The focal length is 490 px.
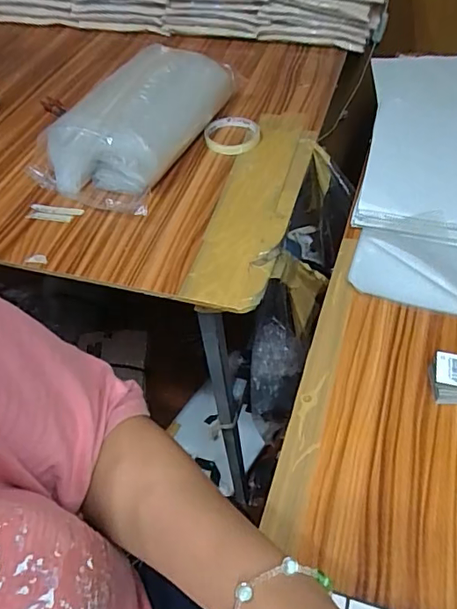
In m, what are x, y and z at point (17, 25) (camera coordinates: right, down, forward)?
(-0.476, -0.629, 1.108)

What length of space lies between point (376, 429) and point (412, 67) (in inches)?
26.04

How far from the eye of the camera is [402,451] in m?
0.426

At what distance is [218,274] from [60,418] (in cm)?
31.3

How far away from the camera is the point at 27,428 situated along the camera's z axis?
0.870 ft

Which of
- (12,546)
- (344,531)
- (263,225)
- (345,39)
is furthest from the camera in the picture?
(345,39)

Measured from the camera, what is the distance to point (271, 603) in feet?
0.685

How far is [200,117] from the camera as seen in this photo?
29.57 inches

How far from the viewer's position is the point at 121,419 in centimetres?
33.8

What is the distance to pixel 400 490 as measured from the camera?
404mm

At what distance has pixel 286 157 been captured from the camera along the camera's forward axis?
71.9 centimetres

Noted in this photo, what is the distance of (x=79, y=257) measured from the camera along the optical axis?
0.611 meters

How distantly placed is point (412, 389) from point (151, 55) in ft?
2.052

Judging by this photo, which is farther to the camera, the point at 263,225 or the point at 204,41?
the point at 204,41

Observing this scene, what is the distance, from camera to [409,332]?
504 millimetres

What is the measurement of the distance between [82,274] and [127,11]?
0.729 metres

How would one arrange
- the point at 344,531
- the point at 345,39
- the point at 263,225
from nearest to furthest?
the point at 344,531 → the point at 263,225 → the point at 345,39

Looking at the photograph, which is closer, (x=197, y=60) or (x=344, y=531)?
(x=344, y=531)

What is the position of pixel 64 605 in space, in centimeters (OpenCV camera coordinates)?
(-7.6, 14.1, 22.8)

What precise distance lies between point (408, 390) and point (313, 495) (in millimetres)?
141

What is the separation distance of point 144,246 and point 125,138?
142mm

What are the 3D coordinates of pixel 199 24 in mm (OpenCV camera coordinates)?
(-59, -575, 1005)

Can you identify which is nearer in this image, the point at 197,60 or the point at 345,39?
the point at 197,60
